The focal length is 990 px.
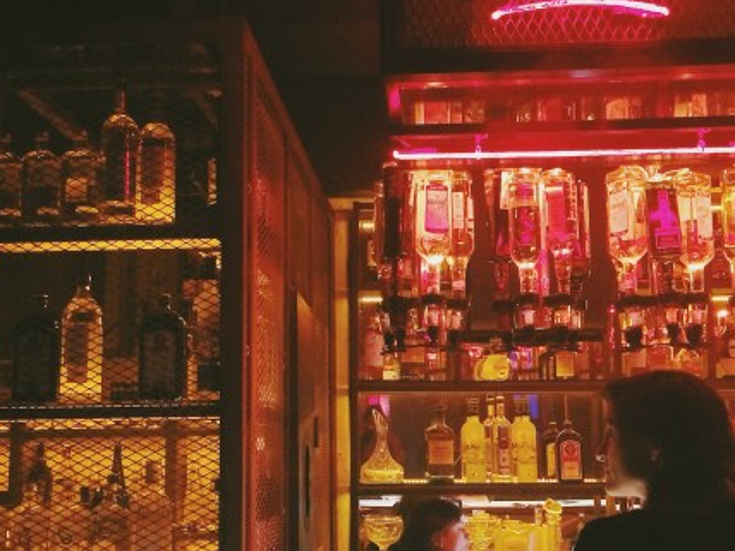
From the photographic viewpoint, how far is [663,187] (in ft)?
9.86

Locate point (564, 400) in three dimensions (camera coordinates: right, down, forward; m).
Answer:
(0.97, 0.62, 4.86)

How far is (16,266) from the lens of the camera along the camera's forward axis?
10.9ft

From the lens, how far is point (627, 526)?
171cm

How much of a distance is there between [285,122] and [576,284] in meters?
1.27

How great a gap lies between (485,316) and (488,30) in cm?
224

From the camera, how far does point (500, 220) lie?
9.97 ft

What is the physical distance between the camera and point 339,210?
5065 millimetres

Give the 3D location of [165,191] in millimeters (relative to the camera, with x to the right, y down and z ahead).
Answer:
(-611, -254, 3012)

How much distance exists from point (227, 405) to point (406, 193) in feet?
2.82

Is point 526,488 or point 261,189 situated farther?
point 526,488

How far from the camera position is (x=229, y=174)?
282 cm

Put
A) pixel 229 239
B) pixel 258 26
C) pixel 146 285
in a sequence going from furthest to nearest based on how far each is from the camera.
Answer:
pixel 258 26
pixel 146 285
pixel 229 239

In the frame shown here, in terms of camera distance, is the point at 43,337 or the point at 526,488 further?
the point at 526,488

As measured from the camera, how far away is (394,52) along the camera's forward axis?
9.22ft

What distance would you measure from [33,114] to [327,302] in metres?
1.71

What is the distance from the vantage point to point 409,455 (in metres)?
4.91

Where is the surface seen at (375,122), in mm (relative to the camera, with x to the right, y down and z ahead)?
(37, -728, 4750)

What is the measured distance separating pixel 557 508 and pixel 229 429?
7.84ft

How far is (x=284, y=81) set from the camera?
4.75 meters

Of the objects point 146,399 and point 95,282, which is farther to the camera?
point 95,282

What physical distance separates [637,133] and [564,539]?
7.33 feet

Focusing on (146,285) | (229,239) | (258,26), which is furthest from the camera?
(258,26)
